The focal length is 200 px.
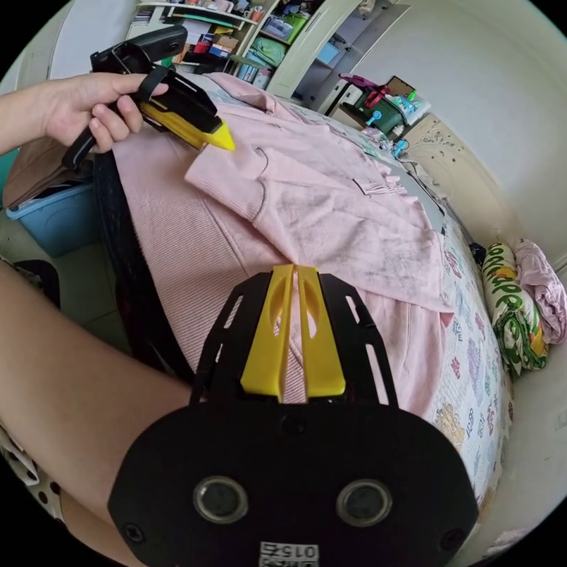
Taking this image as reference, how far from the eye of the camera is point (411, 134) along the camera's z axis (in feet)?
7.479

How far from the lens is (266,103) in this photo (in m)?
0.626

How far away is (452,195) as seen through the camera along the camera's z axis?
2.206m

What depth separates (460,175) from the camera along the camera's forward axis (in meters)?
2.021

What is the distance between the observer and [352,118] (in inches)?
87.76

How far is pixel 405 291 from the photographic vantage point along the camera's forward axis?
43.9 centimetres

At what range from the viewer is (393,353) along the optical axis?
34.8 cm

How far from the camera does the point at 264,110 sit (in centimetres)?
65.6
